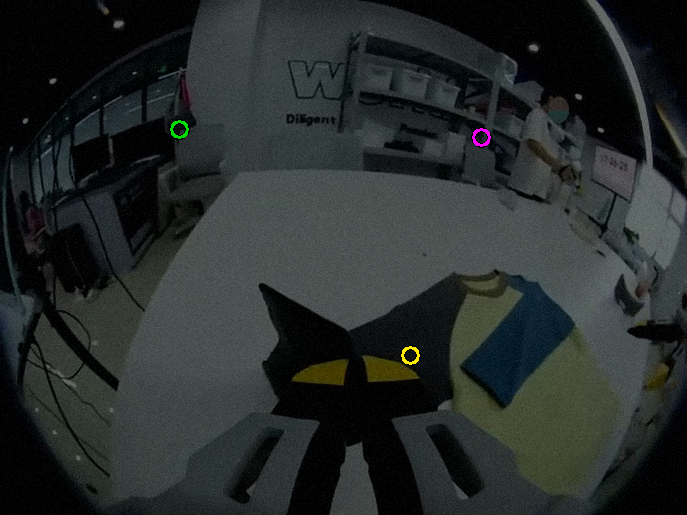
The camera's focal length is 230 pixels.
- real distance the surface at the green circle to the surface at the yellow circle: 2.378 m
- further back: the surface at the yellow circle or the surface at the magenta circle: the surface at the magenta circle
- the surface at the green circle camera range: 1.407 m
